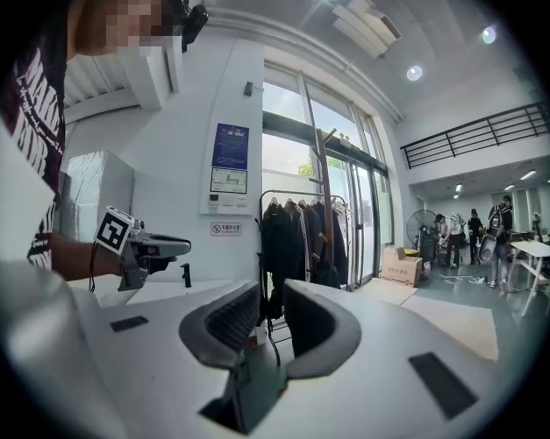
Compute the norm of the vector from pixel (279,323) to the rack at (325,204).
Options: 2.68 m | 1.46 m | 0.79 m
-> 1.46 m
Of pixel (165,286) and the rack at (325,204), which one is farther from the camera?
Options: pixel (165,286) | the rack at (325,204)
-> pixel (165,286)
In this photo, does pixel (279,323) lie less than 2 m from the point the shot was taken from?
Options: No | Yes
-> Yes
